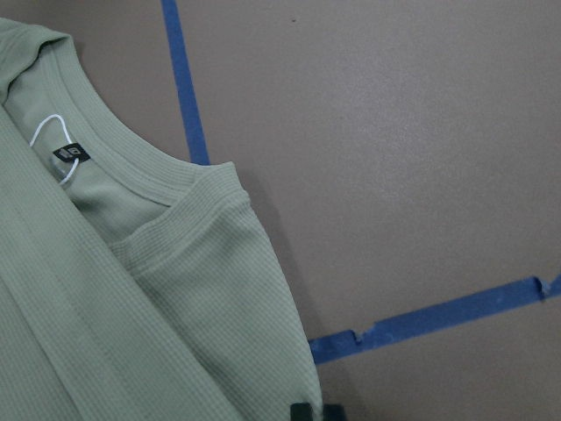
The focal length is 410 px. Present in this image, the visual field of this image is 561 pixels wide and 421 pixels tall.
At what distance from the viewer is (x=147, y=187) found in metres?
0.214

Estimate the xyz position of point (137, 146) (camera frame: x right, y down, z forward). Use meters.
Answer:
(-0.081, -0.035, 0.227)

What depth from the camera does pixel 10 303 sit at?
19.8cm

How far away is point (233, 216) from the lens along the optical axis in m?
0.191

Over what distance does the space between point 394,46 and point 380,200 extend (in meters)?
0.095

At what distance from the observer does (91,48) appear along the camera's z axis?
10.54 inches

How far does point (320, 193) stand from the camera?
0.647ft

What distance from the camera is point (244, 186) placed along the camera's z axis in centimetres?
20.7

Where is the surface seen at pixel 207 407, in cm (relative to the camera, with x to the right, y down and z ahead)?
(-2.9, 7.7, 15.7)

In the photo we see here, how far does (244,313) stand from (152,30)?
0.645 feet

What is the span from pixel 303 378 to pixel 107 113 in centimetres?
18.6

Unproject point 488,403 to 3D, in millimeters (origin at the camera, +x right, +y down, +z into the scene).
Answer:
(75, 70, 146)

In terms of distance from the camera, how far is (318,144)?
20.9 cm

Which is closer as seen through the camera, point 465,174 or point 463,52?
point 465,174

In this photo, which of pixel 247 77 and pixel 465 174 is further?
pixel 247 77

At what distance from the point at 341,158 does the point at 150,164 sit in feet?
0.337

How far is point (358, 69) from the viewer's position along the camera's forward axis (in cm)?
22.3

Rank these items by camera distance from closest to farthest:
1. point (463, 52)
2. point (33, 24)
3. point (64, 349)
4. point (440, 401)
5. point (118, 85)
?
point (440, 401) → point (64, 349) → point (463, 52) → point (118, 85) → point (33, 24)

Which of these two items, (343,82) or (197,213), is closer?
(197,213)

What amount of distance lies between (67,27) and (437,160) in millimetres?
261

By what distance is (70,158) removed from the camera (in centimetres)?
22.5

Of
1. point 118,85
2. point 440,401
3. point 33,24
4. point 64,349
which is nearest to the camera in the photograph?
point 440,401
